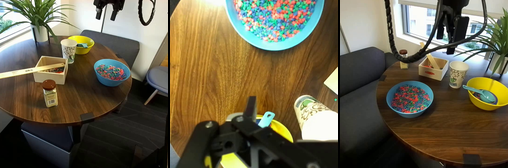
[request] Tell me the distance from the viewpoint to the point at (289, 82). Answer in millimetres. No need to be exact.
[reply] 419 mm
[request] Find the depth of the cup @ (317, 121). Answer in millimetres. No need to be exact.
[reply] 324 mm
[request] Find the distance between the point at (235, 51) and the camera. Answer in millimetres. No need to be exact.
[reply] 387 mm
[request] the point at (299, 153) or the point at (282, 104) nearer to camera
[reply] The point at (299, 153)
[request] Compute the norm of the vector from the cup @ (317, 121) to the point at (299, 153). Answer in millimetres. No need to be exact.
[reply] 275 mm
